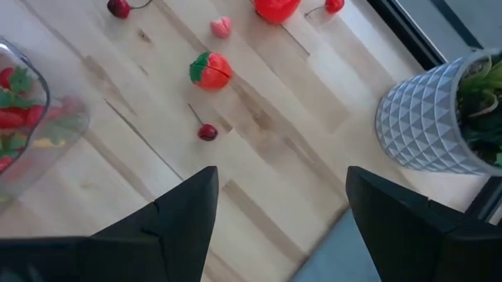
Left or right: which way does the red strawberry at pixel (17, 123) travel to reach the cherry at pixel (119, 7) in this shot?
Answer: Right
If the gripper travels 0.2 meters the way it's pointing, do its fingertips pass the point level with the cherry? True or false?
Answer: False
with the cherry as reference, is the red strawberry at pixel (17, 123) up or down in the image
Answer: Down
